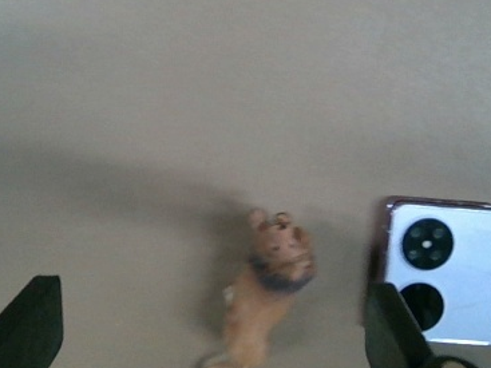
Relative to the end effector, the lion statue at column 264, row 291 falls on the right.
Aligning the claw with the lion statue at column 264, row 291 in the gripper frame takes 18 millimetres to the right and 32 millimetres down.
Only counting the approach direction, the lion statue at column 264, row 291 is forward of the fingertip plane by 89 millimetres.
